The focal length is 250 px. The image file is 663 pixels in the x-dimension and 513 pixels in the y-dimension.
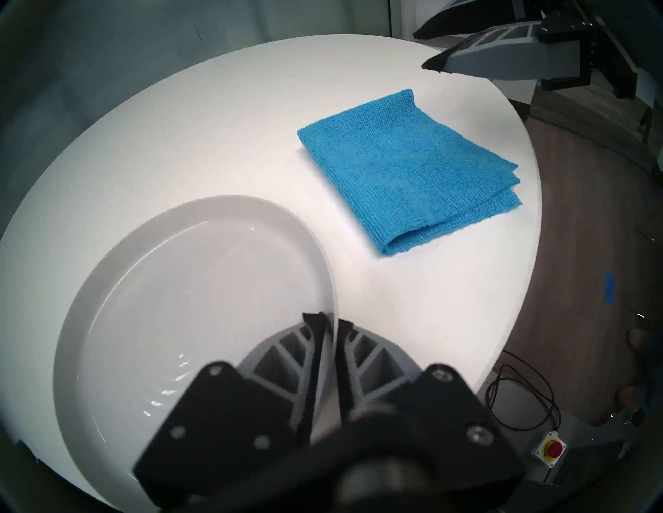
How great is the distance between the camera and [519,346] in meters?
0.722

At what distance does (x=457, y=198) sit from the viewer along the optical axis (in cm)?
15.4

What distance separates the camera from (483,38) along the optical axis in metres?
0.109

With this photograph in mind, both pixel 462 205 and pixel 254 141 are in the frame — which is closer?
pixel 462 205

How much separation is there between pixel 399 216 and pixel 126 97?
37.15 inches

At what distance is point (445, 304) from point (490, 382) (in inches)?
28.17

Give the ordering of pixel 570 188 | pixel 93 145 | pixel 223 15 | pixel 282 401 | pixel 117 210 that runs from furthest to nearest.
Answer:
pixel 570 188 > pixel 223 15 > pixel 93 145 > pixel 117 210 > pixel 282 401

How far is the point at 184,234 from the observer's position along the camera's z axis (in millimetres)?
187

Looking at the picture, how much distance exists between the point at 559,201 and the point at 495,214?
4.398 ft

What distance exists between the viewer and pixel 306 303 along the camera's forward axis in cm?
13.9

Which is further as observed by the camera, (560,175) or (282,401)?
(560,175)

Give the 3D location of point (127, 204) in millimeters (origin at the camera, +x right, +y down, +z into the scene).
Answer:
(-208, -51, 233)

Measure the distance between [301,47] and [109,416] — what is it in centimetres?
63.5

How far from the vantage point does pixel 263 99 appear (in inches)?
12.73

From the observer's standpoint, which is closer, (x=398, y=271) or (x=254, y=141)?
(x=398, y=271)

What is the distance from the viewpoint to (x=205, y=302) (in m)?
0.153

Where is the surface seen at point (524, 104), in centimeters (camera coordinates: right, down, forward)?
(129.3, -99.9, 140.5)

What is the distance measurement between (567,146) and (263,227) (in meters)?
1.945

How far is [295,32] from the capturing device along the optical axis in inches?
38.13

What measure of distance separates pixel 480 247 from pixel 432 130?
4.51 inches

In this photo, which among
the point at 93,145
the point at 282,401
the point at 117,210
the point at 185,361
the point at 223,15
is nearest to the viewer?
the point at 282,401

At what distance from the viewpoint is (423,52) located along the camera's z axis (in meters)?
0.351

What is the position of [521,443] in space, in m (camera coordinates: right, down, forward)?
(0.493, 0.489, 0.514)
